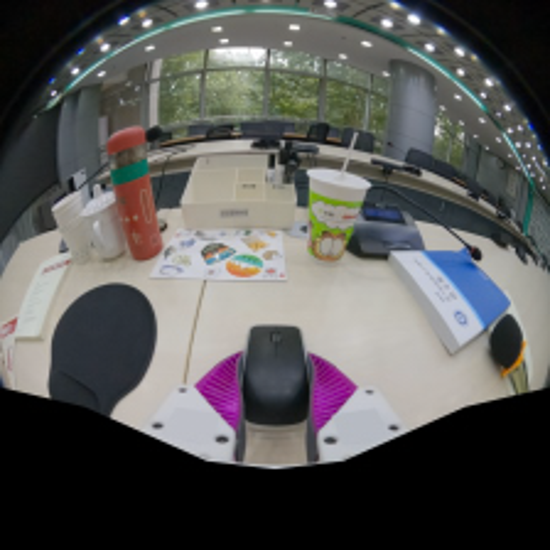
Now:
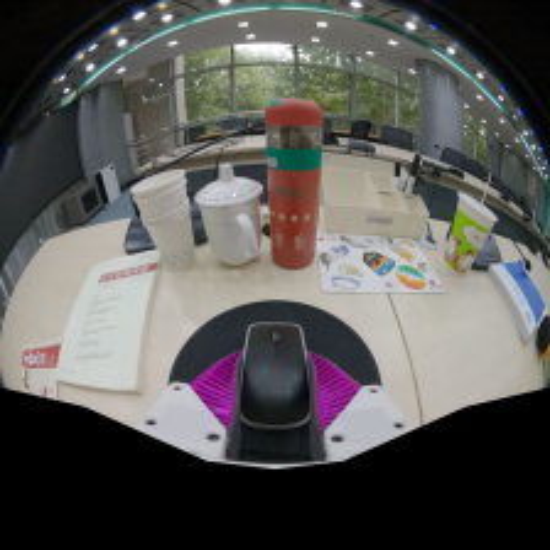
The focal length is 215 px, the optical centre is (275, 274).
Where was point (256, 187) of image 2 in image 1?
[110, 199]
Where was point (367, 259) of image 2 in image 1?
[206, 249]
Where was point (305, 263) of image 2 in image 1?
[150, 255]
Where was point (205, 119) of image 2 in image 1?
[178, 123]
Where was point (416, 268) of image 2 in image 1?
[257, 257]
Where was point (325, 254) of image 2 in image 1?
[171, 247]
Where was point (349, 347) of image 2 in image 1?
[141, 321]
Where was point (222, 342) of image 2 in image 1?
[79, 310]
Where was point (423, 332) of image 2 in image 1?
[223, 319]
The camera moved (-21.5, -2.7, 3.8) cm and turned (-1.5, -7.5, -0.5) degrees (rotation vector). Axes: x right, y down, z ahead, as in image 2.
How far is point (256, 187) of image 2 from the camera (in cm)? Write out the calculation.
In image 1: (110, 199)
Lens distortion: too large to triangulate
Depth ≈ 26.1 cm
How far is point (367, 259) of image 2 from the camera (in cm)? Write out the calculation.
In image 1: (206, 249)
Lens distortion: too large to triangulate
Depth ≈ 32.0 cm
